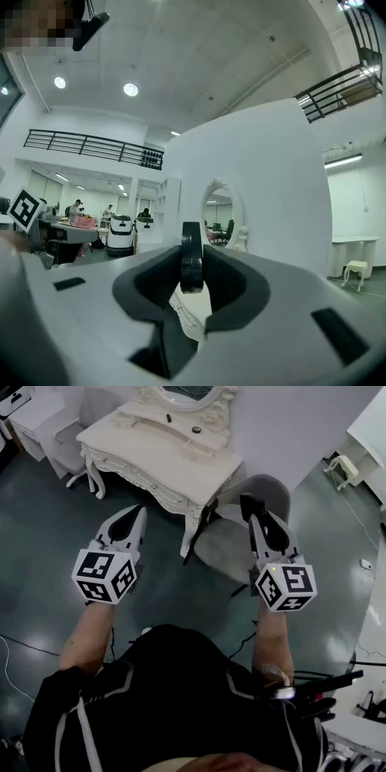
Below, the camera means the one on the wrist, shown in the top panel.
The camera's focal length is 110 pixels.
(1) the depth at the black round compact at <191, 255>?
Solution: 0.10 m
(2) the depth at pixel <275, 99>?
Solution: 2.99 m
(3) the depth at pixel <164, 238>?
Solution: 1.77 m
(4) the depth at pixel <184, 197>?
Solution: 1.79 m
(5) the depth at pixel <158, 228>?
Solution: 2.05 m
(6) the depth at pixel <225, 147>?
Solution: 1.11 m
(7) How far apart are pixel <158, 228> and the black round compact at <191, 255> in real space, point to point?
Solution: 2.14 m
